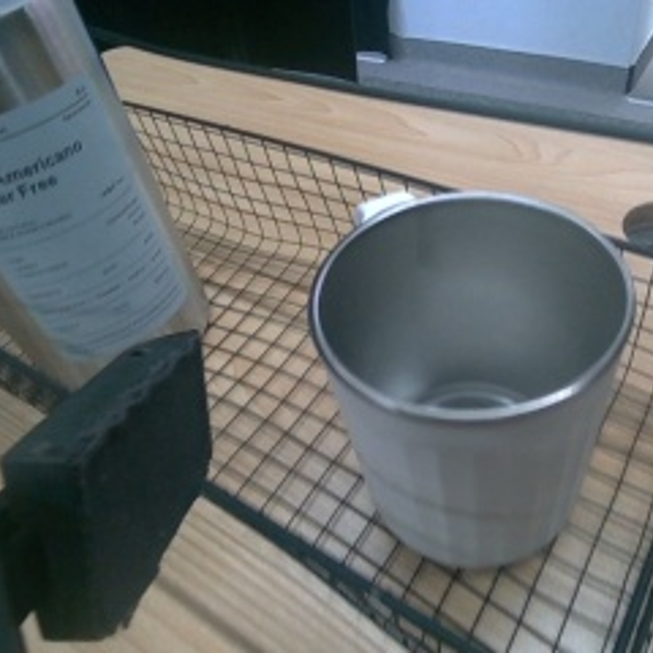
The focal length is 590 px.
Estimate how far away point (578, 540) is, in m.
0.213
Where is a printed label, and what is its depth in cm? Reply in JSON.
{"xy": [44, 205], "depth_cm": 20.6}
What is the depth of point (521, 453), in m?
0.142
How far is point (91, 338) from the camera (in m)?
0.248
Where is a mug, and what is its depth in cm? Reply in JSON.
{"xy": [474, 368], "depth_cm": 24.2}
